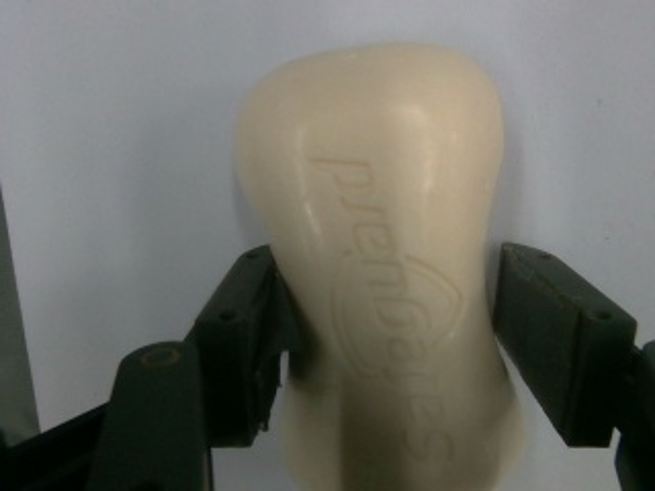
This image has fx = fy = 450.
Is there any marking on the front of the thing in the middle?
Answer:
Yes, it has lettering and a curved outline molded into its surface.
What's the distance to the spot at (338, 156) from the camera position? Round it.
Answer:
0.08 m.
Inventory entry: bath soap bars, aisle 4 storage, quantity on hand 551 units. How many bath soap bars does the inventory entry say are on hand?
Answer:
551 units
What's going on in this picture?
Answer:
A cream-colored bar that looks like soap sits between two black gripper jaws over a plain whitish surface.
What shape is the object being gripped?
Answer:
Rounded, with a narrower waist
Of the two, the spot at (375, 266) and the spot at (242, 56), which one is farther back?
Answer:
The spot at (242, 56).
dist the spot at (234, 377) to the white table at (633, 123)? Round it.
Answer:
0.11 m.
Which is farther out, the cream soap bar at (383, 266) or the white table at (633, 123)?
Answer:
The white table.
